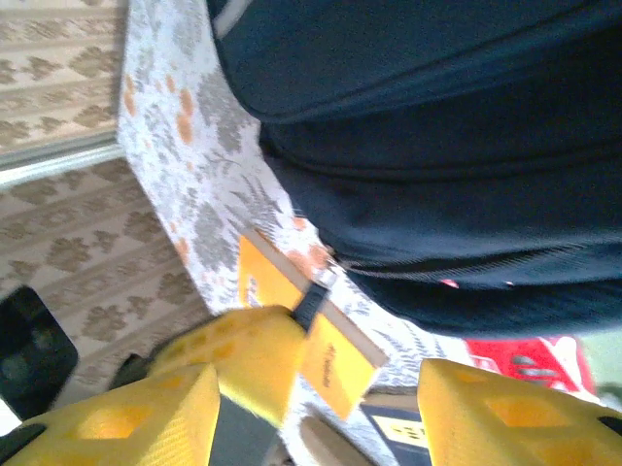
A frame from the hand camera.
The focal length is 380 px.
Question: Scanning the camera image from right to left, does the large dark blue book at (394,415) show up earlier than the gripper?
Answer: yes

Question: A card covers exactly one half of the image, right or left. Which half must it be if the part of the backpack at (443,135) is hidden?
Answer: right

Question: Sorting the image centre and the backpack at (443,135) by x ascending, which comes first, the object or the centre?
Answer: the centre

